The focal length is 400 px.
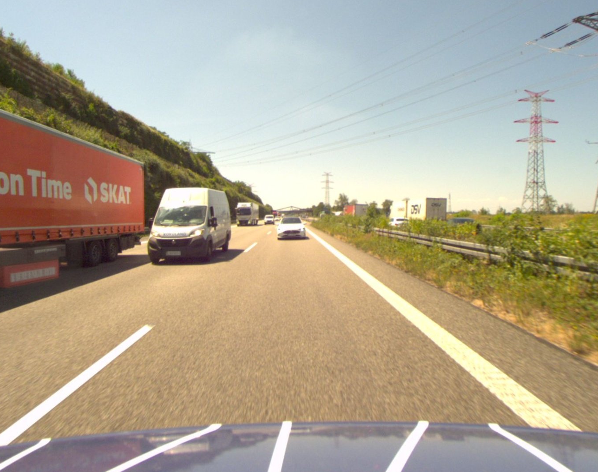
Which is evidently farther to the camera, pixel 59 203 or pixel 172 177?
pixel 172 177

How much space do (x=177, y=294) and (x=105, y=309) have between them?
1.65m

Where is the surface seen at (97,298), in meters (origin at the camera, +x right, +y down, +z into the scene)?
(-4.29, 1.31, 8.43)

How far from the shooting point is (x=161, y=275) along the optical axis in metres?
11.5

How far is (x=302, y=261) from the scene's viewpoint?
14.3m

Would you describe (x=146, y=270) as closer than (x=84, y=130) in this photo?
Yes

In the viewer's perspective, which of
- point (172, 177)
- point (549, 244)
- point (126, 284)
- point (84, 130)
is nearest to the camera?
point (549, 244)

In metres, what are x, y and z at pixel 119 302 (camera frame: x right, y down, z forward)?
(-3.59, 1.32, 7.92)

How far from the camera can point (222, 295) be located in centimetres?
848

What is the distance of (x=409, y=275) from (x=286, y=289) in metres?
3.36

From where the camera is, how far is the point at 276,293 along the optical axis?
28.4 ft

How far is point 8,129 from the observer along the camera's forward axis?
29.2 feet

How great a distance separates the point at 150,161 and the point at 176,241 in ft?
131

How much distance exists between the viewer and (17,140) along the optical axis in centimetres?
921

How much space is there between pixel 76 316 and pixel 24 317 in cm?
96

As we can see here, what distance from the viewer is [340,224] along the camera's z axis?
3282cm

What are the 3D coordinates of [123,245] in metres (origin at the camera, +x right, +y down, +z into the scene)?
(-6.89, 0.37, 15.47)

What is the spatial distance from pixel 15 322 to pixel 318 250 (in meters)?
13.1

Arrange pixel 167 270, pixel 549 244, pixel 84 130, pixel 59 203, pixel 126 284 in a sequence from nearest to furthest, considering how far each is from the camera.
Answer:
pixel 549 244, pixel 126 284, pixel 59 203, pixel 167 270, pixel 84 130

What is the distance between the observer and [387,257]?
515 inches

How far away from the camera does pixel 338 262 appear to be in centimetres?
1352

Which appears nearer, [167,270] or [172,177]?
[167,270]

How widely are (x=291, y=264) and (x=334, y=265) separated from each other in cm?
147
